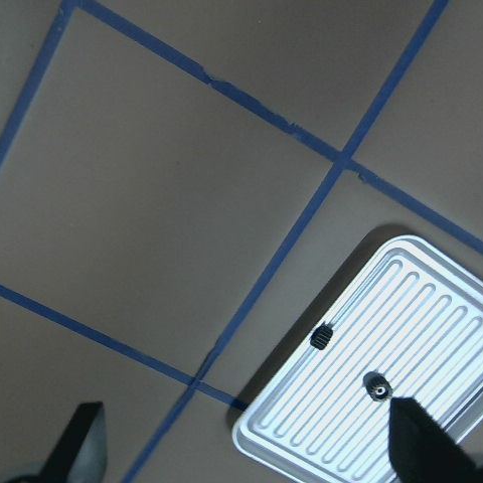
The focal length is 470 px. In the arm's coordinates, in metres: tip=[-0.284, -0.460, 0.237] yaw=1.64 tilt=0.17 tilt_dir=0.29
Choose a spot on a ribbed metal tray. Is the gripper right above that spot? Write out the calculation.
Ribbed metal tray: at (416, 321)
Spot straight below the gripper: (213, 238)
Offset right in the picture: about 0.180 m
Offset up in the picture: about -0.081 m
Picture right, in the arm's axes = (cos(yaw), sin(yaw)) = (cos(1.64), sin(1.64)) = (-0.069, 0.998)
Picture up, in the arm's axes = (-sin(yaw), cos(yaw)) = (-0.998, -0.069)
Move = offset right * picture right + offset up * picture up = 0.180 * (-0.069, 0.998) + (-0.081) * (-0.998, -0.069) = (0.068, 0.185) m
Target = tip + move = (-0.284, -0.460) + (0.068, 0.185) = (-0.216, -0.275) m
Length of the move = sqrt(0.068^2 + 0.185^2) = 0.197 m
Lined up (within 0.02 m)? 0.197 >= 0.02, so no
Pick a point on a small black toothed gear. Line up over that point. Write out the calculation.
Small black toothed gear: at (322, 334)
Spot straight below the gripper: (213, 238)
Offset right in the picture: about 0.093 m
Offset up in the picture: about -0.087 m
Picture right, in the arm's axes = (cos(yaw), sin(yaw)) = (cos(1.64), sin(1.64)) = (-0.069, 0.998)
Picture up, in the arm's axes = (-sin(yaw), cos(yaw)) = (-0.998, -0.069)
Move = offset right * picture right + offset up * picture up = 0.093 * (-0.069, 0.998) + (-0.087) * (-0.998, -0.069) = (0.080, 0.099) m
Target = tip + move = (-0.284, -0.460) + (0.080, 0.099) = (-0.204, -0.361) m
Length of the move = sqrt(0.080^2 + 0.099^2) = 0.127 m
Lined up already (within 0.02 m)? 0.127 >= 0.02, so no
